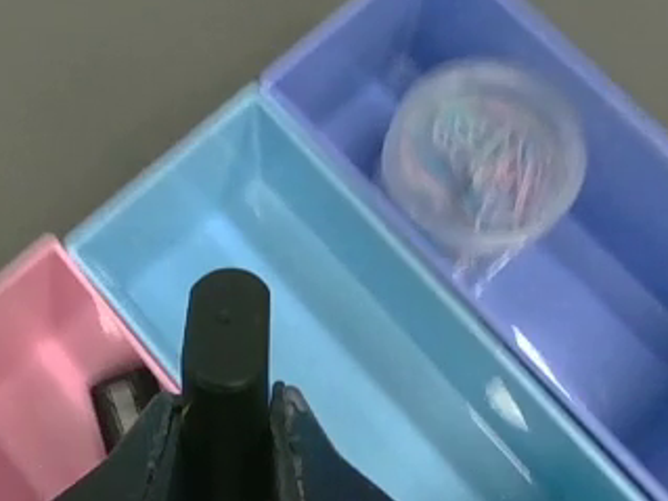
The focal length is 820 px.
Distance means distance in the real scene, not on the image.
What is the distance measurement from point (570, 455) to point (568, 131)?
3.83 inches

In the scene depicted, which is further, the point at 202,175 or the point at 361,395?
the point at 361,395

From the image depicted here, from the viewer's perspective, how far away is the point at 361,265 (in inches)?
11.07

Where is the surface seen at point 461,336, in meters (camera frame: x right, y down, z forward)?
(0.036, 0.025, 0.243)

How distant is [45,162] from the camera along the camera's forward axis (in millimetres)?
310

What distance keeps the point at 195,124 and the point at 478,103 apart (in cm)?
10.9

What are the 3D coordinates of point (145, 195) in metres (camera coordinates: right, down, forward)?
(-0.056, -0.016, 0.239)

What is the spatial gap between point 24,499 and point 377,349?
0.135 metres

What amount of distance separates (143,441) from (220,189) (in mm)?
182

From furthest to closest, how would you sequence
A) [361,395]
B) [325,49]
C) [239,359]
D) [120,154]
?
[120,154]
[361,395]
[325,49]
[239,359]

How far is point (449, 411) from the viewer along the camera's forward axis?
0.955 feet

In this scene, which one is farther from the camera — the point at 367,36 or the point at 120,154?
the point at 120,154

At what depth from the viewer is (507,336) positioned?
228 millimetres

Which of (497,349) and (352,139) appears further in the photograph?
(352,139)

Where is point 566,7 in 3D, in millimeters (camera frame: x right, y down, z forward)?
(87, -92, 333)

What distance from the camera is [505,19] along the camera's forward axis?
259 mm

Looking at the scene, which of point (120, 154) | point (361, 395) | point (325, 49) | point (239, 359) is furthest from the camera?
point (120, 154)

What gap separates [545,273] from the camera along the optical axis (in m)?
0.305

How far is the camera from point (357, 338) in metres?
0.296

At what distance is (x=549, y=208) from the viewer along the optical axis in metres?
0.261

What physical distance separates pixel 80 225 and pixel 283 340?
0.090m

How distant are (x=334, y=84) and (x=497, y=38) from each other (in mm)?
55

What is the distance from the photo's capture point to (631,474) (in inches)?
8.75
